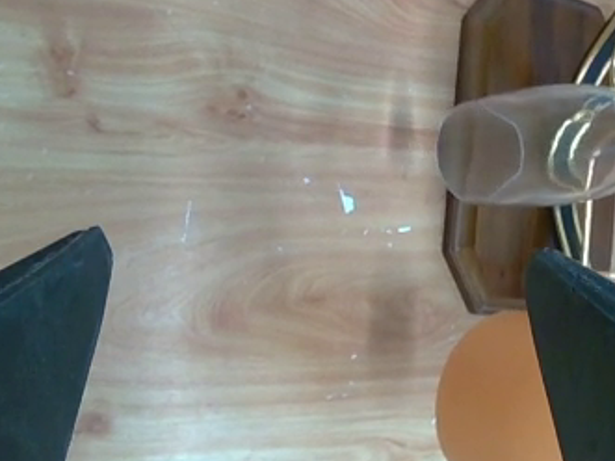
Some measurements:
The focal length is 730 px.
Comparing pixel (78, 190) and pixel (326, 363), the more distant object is pixel (326, 363).
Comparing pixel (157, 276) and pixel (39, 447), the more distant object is pixel (157, 276).
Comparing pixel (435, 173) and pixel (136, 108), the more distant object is pixel (435, 173).
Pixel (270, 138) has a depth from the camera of 0.389 m.
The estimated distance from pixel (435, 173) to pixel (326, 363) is 0.130 m.
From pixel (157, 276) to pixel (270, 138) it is 0.094 m.
